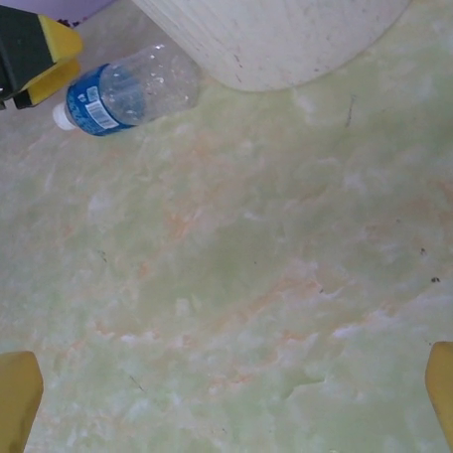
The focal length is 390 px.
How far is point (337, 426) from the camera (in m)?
0.22
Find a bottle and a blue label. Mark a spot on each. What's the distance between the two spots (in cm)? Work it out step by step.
Bottle: pixel (150, 84), depth: about 33.3 cm
Blue label: pixel (90, 115), depth: about 36.9 cm
Gap across the image: about 6.6 cm
Depth gap = 36.9 - 33.3 = 3.6 cm
Total distance = sqrt(gap across the image^2 + depth gap^2) = sqrt(6.6^2 + 3.6^2) = 7.5 cm
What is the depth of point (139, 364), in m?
0.30
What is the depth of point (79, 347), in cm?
34.3
